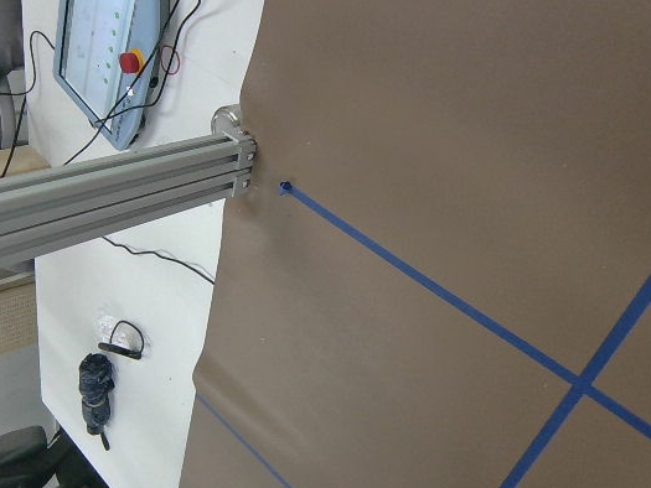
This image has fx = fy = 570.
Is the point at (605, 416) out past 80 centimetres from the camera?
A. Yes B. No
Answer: B
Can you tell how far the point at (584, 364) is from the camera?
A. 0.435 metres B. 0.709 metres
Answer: A
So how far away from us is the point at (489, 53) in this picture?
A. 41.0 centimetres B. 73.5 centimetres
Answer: A
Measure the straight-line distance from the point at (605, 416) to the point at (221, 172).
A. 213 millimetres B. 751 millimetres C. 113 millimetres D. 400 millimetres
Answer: D
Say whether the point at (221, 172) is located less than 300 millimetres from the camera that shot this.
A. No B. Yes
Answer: A
